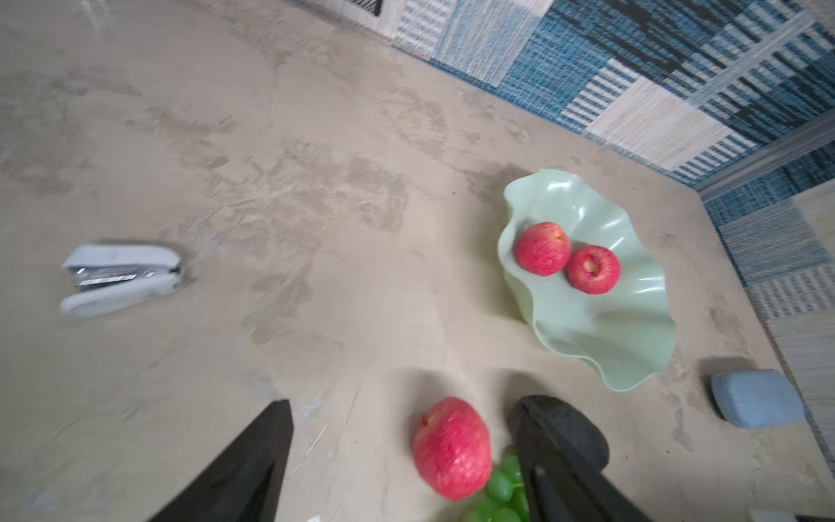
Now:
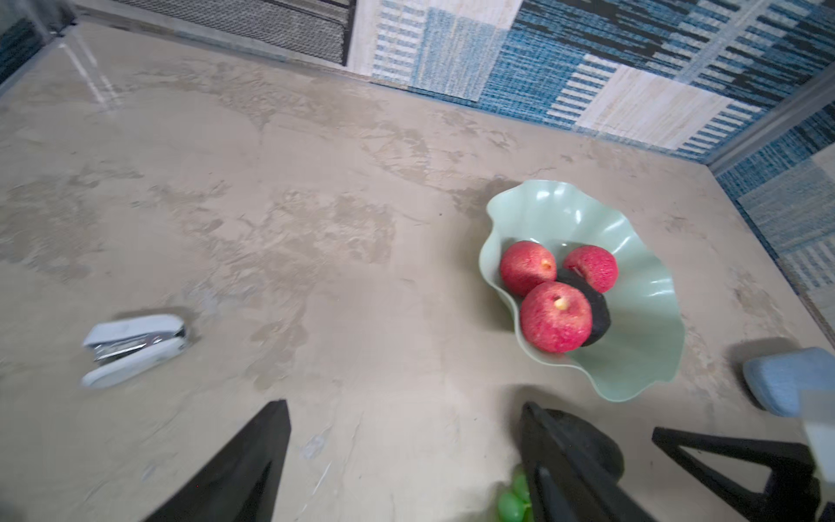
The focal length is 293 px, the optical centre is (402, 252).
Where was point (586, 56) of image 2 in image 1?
[610, 61]
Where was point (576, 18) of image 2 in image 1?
[610, 19]
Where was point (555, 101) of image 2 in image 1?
[571, 101]
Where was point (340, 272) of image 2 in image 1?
[350, 233]
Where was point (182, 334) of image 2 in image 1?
[177, 272]
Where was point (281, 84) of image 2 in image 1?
[300, 26]
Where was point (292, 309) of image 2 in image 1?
[296, 264]
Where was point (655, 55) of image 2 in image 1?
[674, 72]
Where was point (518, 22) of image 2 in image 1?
[553, 11]
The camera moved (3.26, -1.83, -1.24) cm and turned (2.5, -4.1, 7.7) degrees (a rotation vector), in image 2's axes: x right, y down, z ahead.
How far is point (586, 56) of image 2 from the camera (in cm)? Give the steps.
Match in image 1: (610, 61)
Lens distortion: small, but non-square pixels can throw off triangulation
Depth by eye ≈ 48.5 cm
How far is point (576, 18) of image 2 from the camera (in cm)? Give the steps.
Match in image 1: (610, 19)
Lens distortion: small, but non-square pixels can throw off triangulation
Depth by eye ≈ 44.2 cm
